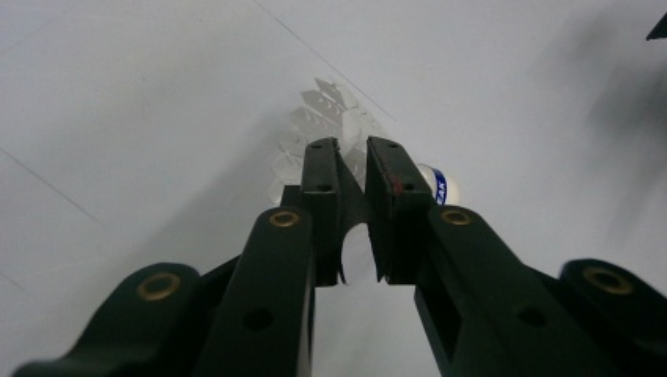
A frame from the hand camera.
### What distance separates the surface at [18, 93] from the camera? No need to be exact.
13 cm

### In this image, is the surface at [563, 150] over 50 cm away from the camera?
No

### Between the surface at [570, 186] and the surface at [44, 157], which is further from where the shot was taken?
The surface at [570, 186]

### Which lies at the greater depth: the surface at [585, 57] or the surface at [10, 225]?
The surface at [585, 57]

